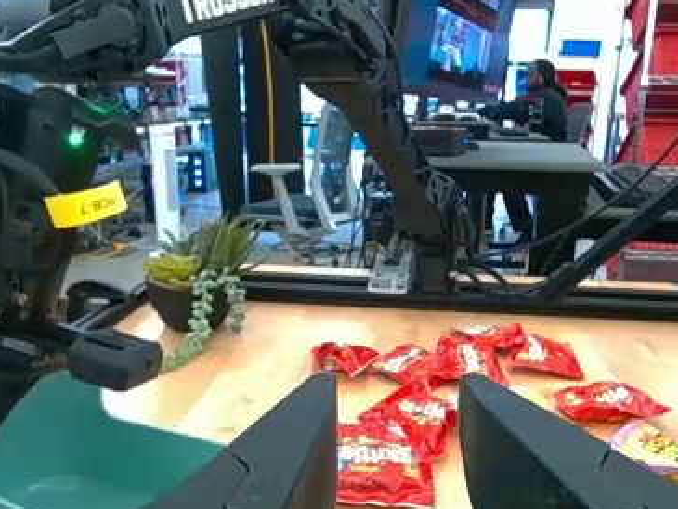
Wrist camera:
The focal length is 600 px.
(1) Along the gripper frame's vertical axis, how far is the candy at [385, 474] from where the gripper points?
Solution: Down 19 centimetres.
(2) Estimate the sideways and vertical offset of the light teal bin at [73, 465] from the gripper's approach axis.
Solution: Left 20 centimetres; down 19 centimetres.
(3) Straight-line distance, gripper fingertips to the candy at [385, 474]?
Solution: 30 centimetres.
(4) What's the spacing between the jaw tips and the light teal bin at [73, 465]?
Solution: 36 centimetres.
